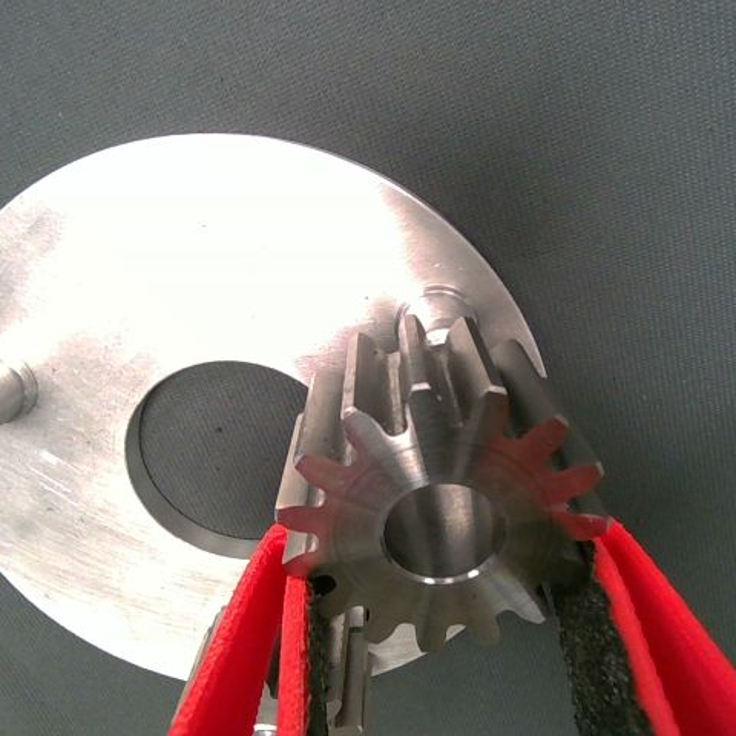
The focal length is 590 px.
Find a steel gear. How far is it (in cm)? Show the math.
Pixel: (427, 494)
Edge pixels: (303, 574), (553, 409)
Span in the image = √((553 − 303)² + (574 − 409)²) = 300 px
True span ≈ 3.8 cm
Distance = focal length × true span ÷ span in the image = 590 × 3.8 ÷ 300 = 7.5 cm
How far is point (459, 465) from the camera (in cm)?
7.1
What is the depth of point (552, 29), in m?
0.10
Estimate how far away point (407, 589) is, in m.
0.08
